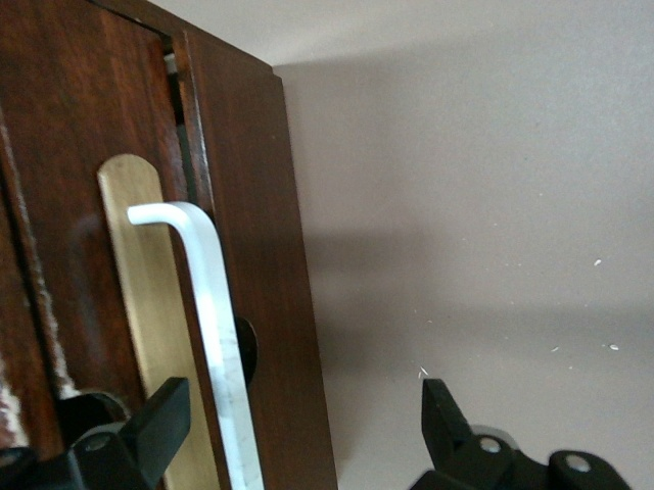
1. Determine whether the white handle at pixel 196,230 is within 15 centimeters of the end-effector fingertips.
Yes.
